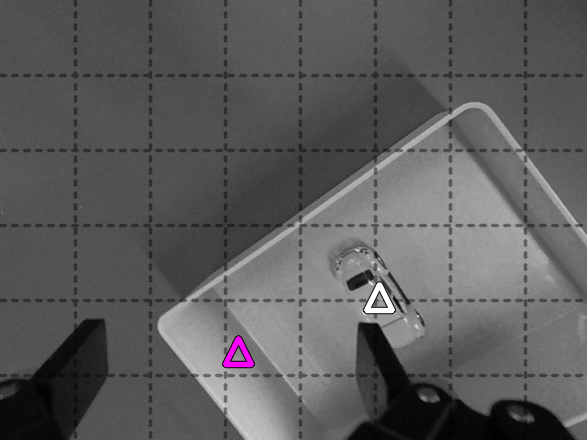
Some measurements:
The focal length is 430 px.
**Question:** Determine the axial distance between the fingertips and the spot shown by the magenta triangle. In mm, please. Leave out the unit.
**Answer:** 258

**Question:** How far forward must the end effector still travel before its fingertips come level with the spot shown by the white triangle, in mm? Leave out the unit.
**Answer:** 219

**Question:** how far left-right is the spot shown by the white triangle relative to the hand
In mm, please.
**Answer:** 119 to the right

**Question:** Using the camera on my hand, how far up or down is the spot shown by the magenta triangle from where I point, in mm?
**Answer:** 150 down

